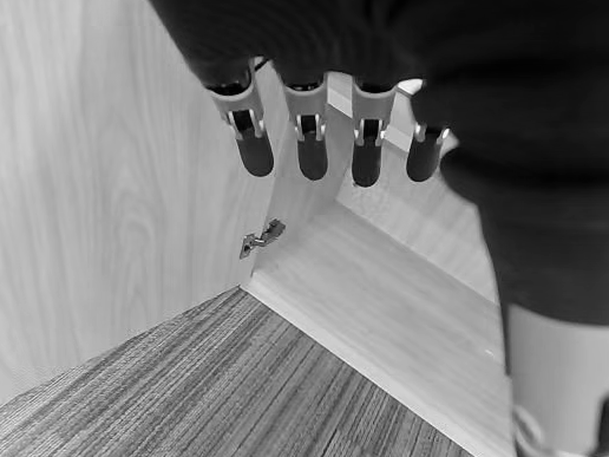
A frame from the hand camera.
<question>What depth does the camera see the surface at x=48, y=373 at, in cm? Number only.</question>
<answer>39.0</answer>
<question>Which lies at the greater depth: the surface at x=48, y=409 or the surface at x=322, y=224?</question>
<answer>surface at x=322, y=224</answer>
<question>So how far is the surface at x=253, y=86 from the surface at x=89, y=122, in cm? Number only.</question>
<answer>19.9</answer>
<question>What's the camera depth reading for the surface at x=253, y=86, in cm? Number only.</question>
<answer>12.5</answer>
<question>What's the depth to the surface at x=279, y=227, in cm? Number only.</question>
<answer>56.7</answer>
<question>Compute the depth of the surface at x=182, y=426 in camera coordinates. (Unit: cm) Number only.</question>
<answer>43.1</answer>
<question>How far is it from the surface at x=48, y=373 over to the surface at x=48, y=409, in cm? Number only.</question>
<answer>5.2</answer>
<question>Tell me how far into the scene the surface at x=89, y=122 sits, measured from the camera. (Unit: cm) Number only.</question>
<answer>27.0</answer>
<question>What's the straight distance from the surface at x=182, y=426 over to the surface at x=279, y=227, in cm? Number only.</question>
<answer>29.3</answer>
